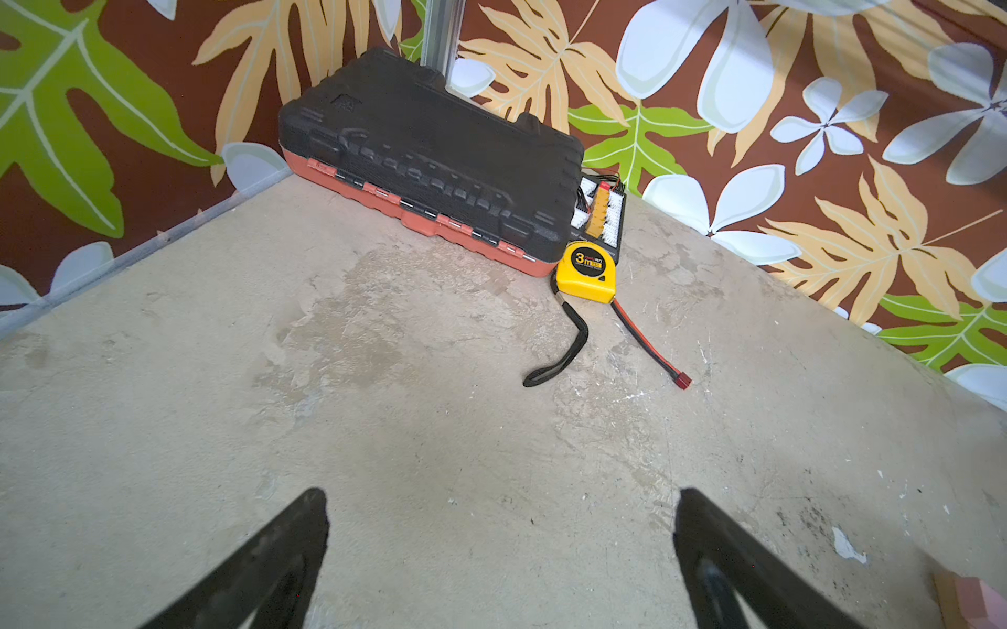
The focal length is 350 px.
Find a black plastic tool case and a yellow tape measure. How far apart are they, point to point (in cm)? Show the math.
Black plastic tool case: at (477, 169), depth ≈ 32.1 cm
Yellow tape measure: at (585, 271), depth ≈ 34.0 cm
Offset in the image plane ≈ 13.3 cm
Depth offset = 34.0 - 32.1 = 1.9 cm
Straight-line distance = sqrt(offset in the image plane^2 + depth offset^2) = sqrt(13.3^2 + 1.9^2) = 13.4 cm
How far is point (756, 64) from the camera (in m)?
0.405
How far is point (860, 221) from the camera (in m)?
0.452
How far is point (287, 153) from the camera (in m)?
0.306
